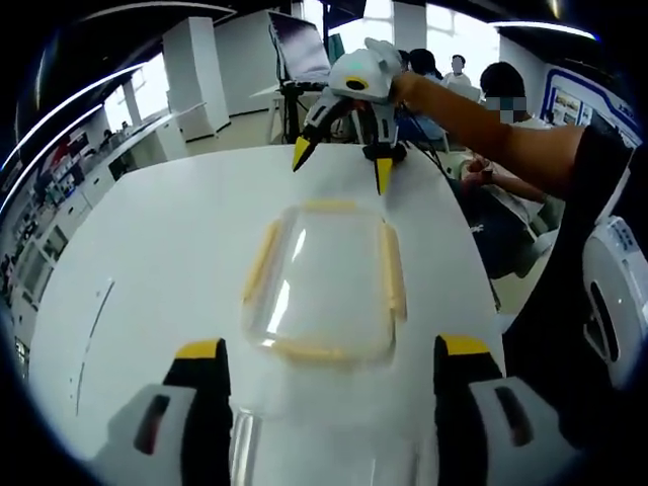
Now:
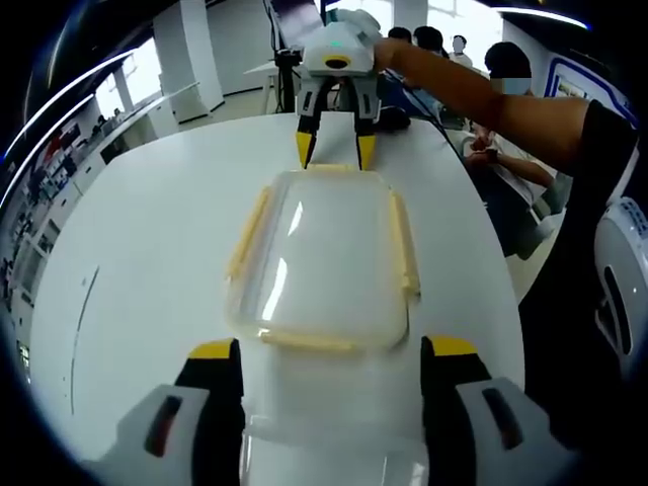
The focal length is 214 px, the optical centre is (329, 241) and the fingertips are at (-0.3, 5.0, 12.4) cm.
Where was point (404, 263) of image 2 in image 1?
[392, 288]
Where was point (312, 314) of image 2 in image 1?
[312, 328]
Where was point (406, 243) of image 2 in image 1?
[394, 270]
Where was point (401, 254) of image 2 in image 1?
[389, 280]
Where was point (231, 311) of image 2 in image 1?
[246, 327]
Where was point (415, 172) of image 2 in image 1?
[409, 203]
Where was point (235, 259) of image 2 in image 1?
[249, 285]
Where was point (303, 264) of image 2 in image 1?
[305, 287]
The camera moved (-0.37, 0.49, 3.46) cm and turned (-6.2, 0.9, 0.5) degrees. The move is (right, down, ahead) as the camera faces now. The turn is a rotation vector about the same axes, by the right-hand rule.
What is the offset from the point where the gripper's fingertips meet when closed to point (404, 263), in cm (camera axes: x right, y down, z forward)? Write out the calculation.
Same point in image 1: (392, 288)
Lens distortion: small
With the camera's turn undone = (392, 288) rotated by (6.2, -0.9, -0.5) degrees = (388, 264)
Shift in x = 388 - 404 = -16 px
Pixels from centre = 388 - 329 = 59 px
Depth = (focal length * move right - pixels from centre * move ahead) / shift = (214 * (-0.37) - 59 * 3.46) / (-16) = (-79.18 - 204.14) / (-16) = -283.32 / (-16) = 17.7 cm
Right of the camera: about 6.5 cm
Down from the camera: about 1.9 cm
From the fingertips = (right, down, depth) - fingertips = (6.5, 1.9, 17.7) - (-0.3, 5.0, 12.4) = (6.8, -3.1, 5.3) cm
Between the fingers? no
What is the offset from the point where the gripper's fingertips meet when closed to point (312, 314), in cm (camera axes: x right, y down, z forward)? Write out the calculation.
Same point in image 1: (312, 328)
Lens distortion: too large to triangulate
Estimated depth: about 15.9 cm
Right of the camera: about -1.3 cm
Down from the camera: about 5.6 cm
From the fingertips = (right, down, depth) - fingertips = (-1.3, 5.6, 15.9) - (-0.3, 5.0, 12.4) = (-1.0, 0.6, 3.5) cm
Between the fingers? no
